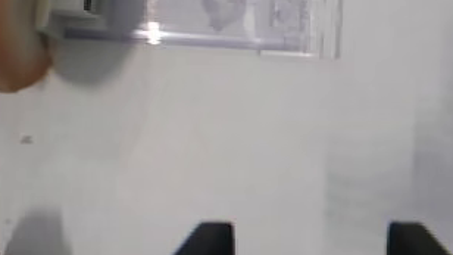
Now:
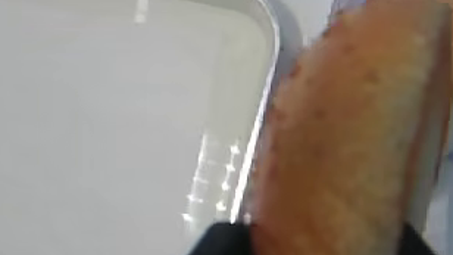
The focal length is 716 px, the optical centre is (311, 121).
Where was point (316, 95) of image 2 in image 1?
moved
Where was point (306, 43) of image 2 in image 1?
out of view
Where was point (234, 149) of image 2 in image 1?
out of view
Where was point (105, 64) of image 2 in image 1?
out of view
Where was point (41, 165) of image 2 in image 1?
out of view
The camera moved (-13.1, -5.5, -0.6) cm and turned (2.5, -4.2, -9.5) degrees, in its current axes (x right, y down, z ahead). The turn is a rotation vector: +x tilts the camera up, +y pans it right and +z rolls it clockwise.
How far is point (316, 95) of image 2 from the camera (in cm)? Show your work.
In image 1: it moved, so can't triangulate
Depth ≈ 10.4 cm
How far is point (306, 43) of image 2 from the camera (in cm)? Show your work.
In image 1: out of view, so can't triangulate
Depth ≈ 35.5 cm
